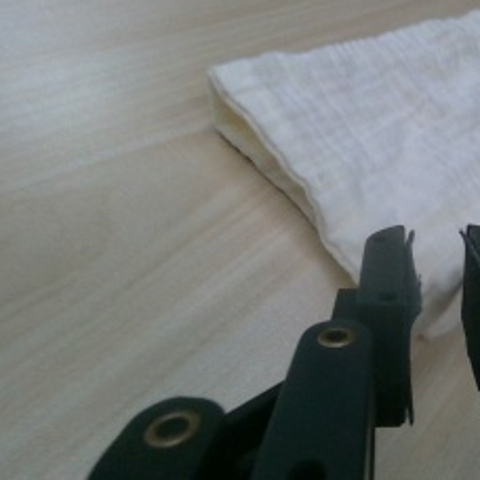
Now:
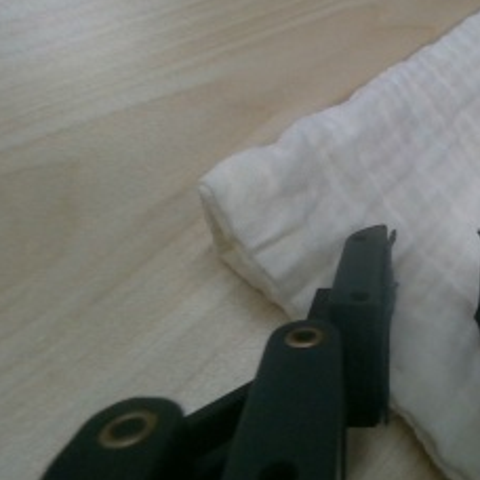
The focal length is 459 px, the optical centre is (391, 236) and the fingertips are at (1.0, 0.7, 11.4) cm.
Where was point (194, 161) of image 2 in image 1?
[203, 186]
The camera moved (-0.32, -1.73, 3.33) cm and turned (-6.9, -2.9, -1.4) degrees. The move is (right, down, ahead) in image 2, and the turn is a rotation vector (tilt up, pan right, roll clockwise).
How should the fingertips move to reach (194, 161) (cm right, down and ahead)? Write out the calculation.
Same point in image 1: (203, 186)
Lens distortion: small
With the camera's turn undone = (203, 186) rotated by (6.9, 2.9, 1.4) degrees = (228, 126)
Disparity in y = 126 - 161 = -35 px
Pixels from centre = 126 - 236 = -110 px
Depth = (focal length * move down - pixels from centre * move ahead) / disparity = (459 * (-1.73) - (-110) * 3.33) / (-35) = (-794.07 - (-366.3)) / (-35) = -427.77 / (-35) = 12.2 cm
Right of the camera = (x - centre x) * depth / focal length = (194 - 391) * 12.2 / 459 = -5.2 cm
Down from the camera = (y - centre y) * depth / focal length = (161 - 236) * 12.2 / 459 = -2.0 cm
From the fingertips = (right, down, depth) - fingertips = (-5.2, -2.0, 12.2) - (1.0, 0.7, 11.4) = (-6.2, -2.7, 0.8) cm
Between the fingers? no
